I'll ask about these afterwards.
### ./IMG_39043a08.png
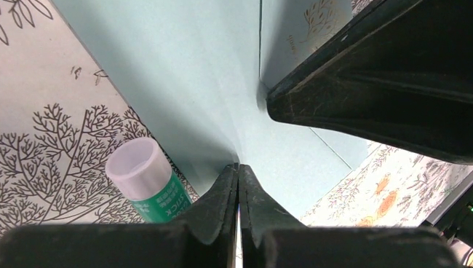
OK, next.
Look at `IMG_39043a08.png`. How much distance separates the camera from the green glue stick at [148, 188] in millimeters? 107
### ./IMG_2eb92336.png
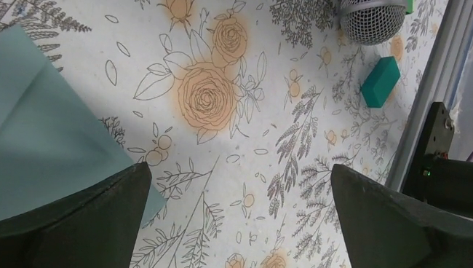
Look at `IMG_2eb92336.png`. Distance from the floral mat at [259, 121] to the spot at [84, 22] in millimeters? 121
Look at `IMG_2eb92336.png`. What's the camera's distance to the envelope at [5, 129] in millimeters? 132
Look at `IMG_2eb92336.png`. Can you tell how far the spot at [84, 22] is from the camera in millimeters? 147
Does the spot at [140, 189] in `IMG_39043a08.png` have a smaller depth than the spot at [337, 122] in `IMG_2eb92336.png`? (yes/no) yes
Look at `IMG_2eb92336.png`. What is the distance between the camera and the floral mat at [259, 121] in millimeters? 218
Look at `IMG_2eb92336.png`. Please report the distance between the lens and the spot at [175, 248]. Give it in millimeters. 185
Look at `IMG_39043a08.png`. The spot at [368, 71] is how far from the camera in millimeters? 113
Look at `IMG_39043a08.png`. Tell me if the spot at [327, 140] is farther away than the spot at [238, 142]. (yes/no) yes
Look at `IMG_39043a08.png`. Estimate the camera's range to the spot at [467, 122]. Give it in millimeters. 106
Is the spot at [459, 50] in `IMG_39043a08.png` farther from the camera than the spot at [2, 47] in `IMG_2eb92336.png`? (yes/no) no
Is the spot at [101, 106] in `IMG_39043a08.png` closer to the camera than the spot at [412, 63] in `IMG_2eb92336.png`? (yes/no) yes
